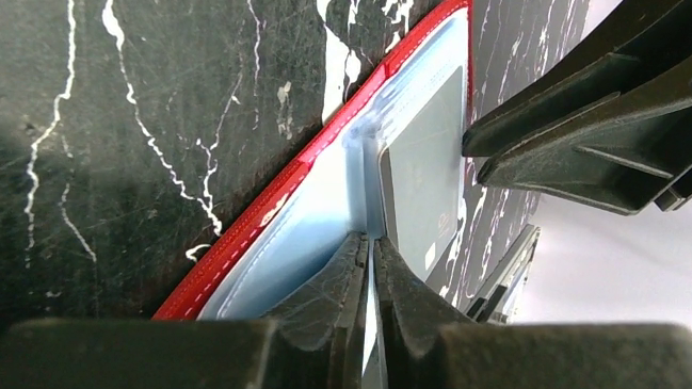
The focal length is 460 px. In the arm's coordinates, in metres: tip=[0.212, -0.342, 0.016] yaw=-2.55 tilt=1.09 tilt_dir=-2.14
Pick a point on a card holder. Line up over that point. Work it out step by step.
Card holder: at (322, 199)
Going straight down, the gripper lands at: (351, 236)
Gap right in the image ≈ -0.023 m
Gap up in the image ≈ 0.027 m
Image right, in the arm's axes = (cos(yaw), sin(yaw)) = (cos(-2.55), sin(-2.55)) = (-0.830, -0.558)
Image up, in the arm's axes = (-sin(yaw), cos(yaw)) = (0.558, -0.830)
Move = gap right × image right + gap up × image up = -0.023 × (-0.830, -0.558) + 0.027 × (0.558, -0.830) = (0.034, -0.010) m
New position = tip + move = (0.212, -0.342) + (0.034, -0.010) = (0.246, -0.352) m
Distance to move = √(0.034² + (-0.010)²) = 0.035 m
Lined up before the move (within 0.02 m)? 0.035 ≥ 0.02, so no
